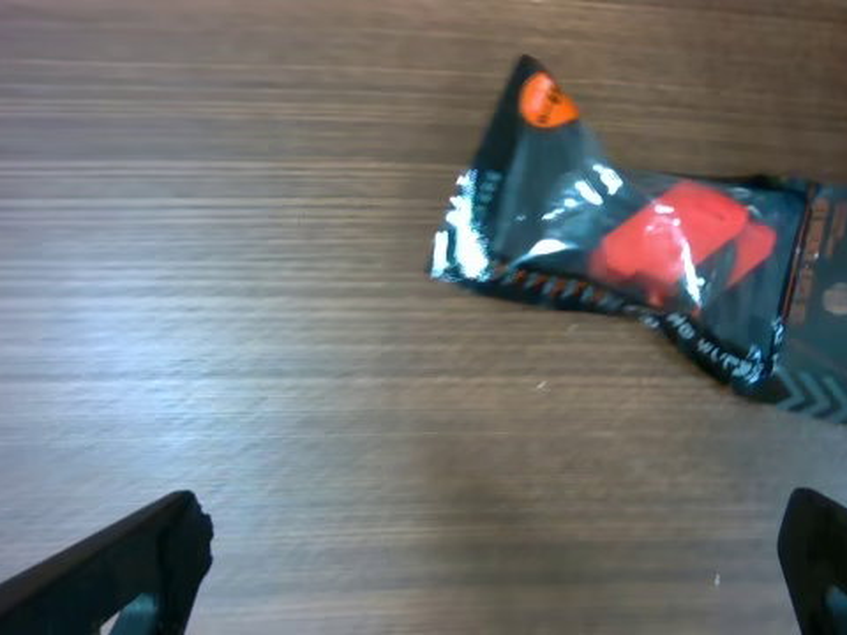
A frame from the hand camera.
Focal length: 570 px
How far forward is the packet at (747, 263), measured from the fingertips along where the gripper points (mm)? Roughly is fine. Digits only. 105
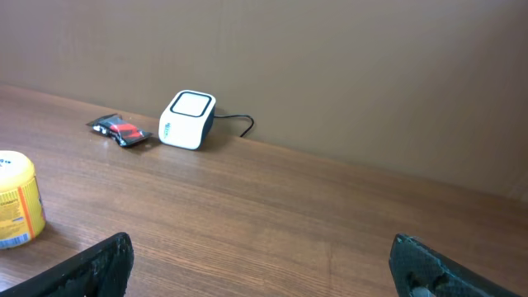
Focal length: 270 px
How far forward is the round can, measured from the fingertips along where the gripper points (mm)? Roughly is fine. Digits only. 148
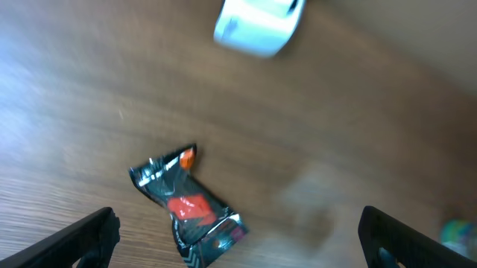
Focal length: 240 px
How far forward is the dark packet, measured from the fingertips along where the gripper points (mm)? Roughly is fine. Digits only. 135
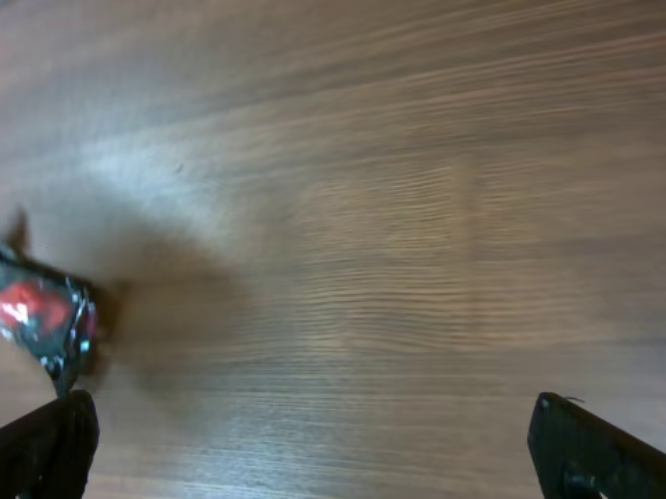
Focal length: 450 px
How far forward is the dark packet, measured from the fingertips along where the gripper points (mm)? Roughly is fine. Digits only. 187
